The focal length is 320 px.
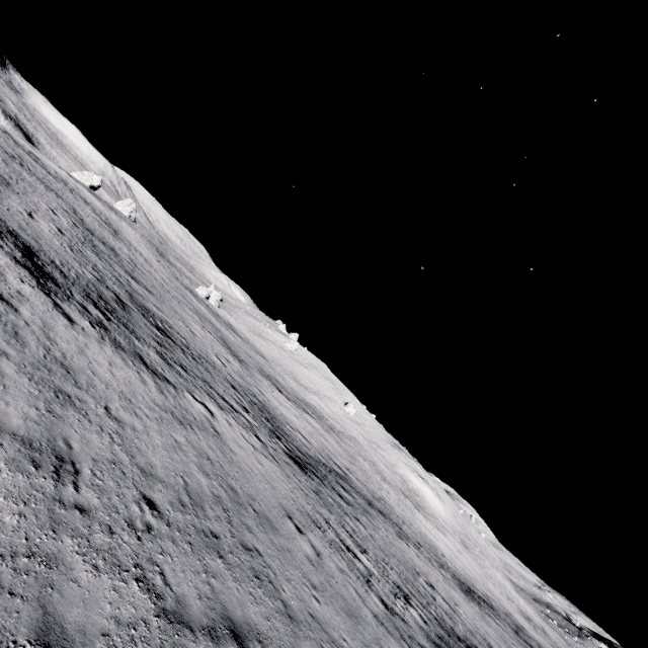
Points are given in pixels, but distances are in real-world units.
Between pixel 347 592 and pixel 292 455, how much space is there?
11873mm

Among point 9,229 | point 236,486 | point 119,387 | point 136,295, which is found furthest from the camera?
point 136,295

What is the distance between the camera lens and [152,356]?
1819 centimetres

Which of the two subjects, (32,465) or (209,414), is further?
(209,414)

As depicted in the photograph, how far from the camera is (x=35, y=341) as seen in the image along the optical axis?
10625mm

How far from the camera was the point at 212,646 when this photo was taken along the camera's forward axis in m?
6.68

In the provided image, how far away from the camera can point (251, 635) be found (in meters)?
7.71

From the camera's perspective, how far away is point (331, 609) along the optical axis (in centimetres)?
1139

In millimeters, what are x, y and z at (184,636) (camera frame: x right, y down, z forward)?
(-2753, 6176, 6406)

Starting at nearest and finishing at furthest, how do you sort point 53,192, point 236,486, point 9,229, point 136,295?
1. point 236,486
2. point 9,229
3. point 136,295
4. point 53,192

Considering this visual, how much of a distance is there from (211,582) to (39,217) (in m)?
27.8

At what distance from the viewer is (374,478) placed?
49.1 metres

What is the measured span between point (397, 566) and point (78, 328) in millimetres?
24188

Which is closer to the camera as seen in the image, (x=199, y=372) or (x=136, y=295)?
(x=199, y=372)

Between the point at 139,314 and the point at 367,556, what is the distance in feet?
71.6

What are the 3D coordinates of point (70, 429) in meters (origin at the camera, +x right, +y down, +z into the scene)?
(-6.72, 2.80, 8.58)

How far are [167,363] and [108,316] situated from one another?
13.3 feet

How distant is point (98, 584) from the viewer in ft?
19.5

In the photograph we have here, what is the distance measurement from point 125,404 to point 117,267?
2446 centimetres

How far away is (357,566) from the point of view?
16.6m

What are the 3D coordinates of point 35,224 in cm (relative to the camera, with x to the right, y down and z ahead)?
(-1913, -662, 2152)

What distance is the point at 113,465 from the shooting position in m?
8.77

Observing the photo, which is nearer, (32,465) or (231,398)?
(32,465)
